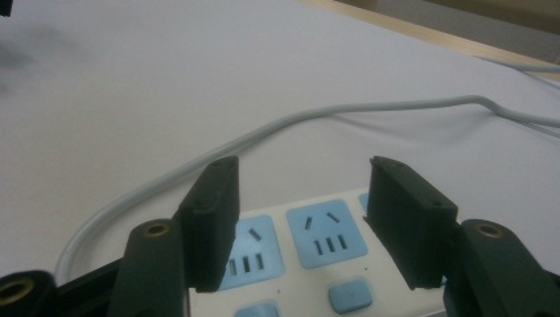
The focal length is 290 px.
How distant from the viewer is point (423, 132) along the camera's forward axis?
243 mm

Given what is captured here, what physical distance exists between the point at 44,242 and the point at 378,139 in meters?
0.24

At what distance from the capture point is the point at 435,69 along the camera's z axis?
1.030 feet

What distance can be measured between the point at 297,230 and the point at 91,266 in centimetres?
12.0

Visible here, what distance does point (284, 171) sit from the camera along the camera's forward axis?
213mm

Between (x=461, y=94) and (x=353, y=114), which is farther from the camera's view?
(x=461, y=94)

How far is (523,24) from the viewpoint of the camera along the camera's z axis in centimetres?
122.6

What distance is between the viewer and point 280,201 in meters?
0.20

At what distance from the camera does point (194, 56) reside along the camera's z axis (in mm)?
328

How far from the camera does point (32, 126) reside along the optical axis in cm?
24.4

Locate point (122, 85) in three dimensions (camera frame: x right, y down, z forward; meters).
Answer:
(-0.159, -0.074, 0.288)

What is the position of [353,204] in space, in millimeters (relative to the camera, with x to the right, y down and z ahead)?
(40, 25, 158)

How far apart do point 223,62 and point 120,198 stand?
0.631 ft

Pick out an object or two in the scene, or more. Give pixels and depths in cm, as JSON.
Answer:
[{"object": "power strip", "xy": [311, 254], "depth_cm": 13.7}]

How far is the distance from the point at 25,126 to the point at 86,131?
0.181 ft

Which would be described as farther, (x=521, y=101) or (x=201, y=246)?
(x=521, y=101)

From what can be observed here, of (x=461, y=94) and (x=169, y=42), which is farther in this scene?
(x=169, y=42)

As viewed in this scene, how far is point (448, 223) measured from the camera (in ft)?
0.23
